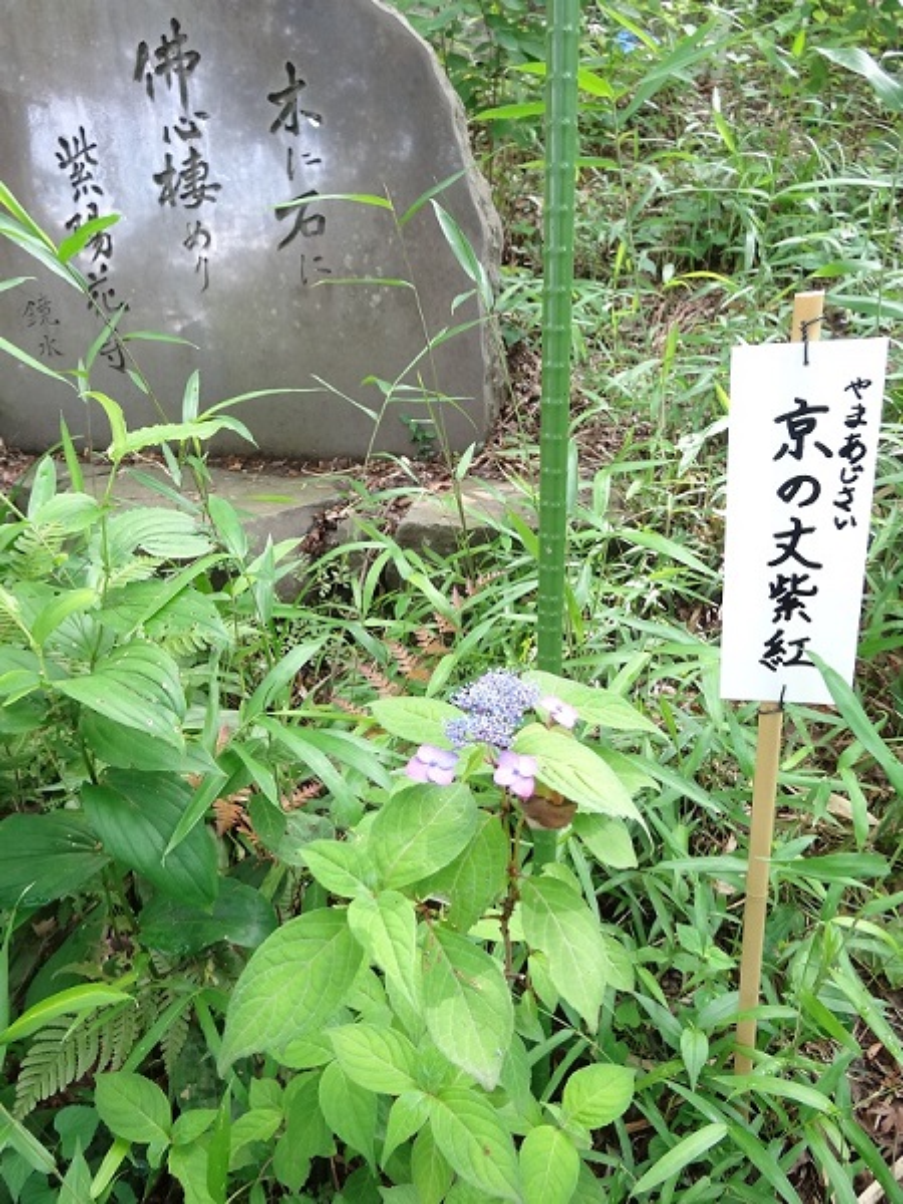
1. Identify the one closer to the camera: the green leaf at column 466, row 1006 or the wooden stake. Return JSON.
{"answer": "green leaf"}
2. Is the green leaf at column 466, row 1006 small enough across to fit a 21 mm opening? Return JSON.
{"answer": false}
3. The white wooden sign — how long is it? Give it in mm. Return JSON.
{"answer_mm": 241}
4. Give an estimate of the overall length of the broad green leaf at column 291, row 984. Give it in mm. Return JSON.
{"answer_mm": 108}
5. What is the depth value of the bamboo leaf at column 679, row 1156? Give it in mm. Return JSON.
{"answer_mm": 1082}
